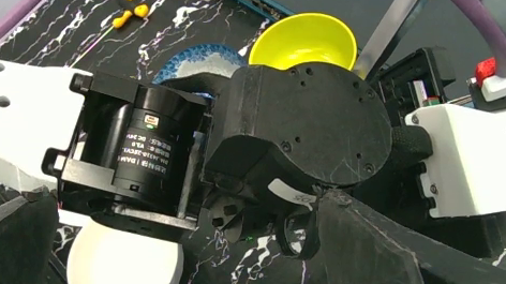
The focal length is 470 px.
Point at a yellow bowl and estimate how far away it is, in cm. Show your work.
Position in the image: (307, 36)
Endpoints: (256, 41), (355, 41)
Span in the image = 355 - 256 = 99 px
Actual span ≈ 10.6 cm
Depth = focal length × actual span / span in the image = 470 × 10.6 / 99 = 50.3 cm
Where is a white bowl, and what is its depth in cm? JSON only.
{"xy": [123, 267], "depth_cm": 46.7}
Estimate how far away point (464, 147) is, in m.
0.210
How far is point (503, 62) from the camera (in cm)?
19.8
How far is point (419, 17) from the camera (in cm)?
50.7
